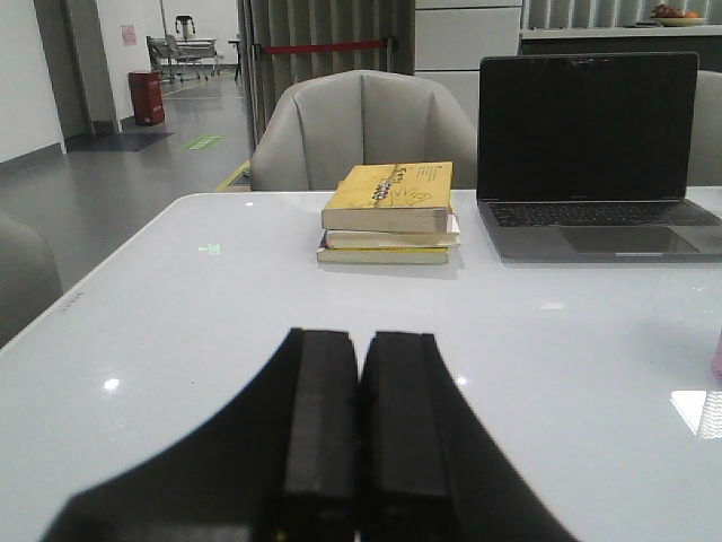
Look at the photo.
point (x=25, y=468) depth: 361 mm
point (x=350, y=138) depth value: 1183 mm
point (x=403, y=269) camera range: 631 mm
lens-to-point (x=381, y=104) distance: 1180 mm
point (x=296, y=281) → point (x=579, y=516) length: 373 mm
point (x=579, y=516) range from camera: 315 mm
